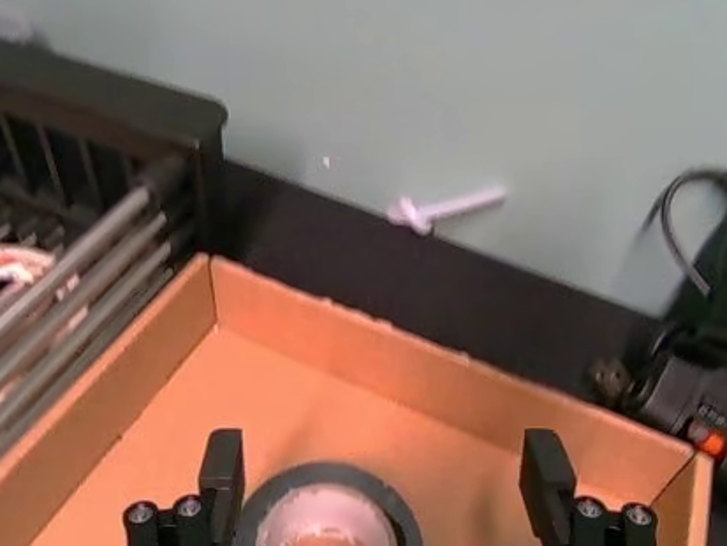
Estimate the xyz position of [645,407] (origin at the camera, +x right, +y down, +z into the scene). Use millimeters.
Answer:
(99, 47, 245)

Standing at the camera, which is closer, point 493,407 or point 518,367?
point 493,407

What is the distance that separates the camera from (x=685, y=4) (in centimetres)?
24.5

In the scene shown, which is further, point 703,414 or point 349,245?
point 349,245

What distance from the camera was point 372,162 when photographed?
0.365 m

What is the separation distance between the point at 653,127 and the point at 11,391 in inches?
10.10

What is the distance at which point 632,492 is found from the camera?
25.4cm

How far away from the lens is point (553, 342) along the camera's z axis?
313mm

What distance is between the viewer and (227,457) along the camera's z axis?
17.0 centimetres

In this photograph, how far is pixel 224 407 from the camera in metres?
0.280

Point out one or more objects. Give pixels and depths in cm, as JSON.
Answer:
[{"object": "brown box", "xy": [145, 479], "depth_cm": 25.6}, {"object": "silver tape", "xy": [323, 534], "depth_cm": 24.4}]

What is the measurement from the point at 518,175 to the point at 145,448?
20.1 centimetres

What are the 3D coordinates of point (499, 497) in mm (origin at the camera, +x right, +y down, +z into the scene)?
(50, 83, 259)

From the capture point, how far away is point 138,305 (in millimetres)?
272

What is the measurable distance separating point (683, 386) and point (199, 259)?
0.620ft

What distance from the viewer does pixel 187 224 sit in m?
0.287

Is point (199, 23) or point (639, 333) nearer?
point (639, 333)

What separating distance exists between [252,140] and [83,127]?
0.417 ft
